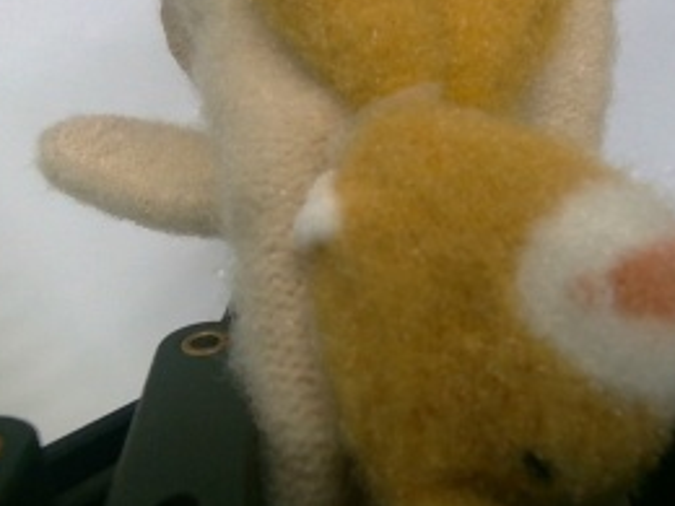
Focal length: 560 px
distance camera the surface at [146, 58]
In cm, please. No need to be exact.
24 cm

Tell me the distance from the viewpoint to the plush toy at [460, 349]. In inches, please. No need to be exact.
2 in

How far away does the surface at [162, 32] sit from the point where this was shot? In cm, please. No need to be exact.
24 cm

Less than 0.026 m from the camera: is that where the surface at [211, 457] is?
no

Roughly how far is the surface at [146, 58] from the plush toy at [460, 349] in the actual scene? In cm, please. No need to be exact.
22 cm

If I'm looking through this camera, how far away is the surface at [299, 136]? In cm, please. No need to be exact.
7 cm

